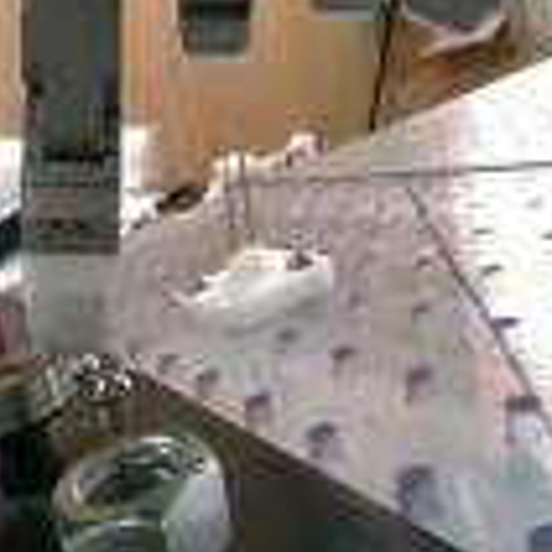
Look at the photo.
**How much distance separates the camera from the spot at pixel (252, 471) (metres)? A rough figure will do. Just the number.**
0.12

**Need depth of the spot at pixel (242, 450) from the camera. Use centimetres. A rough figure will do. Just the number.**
13

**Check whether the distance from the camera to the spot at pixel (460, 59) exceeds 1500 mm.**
yes

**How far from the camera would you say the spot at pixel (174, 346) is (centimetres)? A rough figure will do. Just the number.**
21

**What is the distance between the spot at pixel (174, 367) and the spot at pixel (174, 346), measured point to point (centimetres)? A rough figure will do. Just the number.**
2

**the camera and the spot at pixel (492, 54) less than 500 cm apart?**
yes

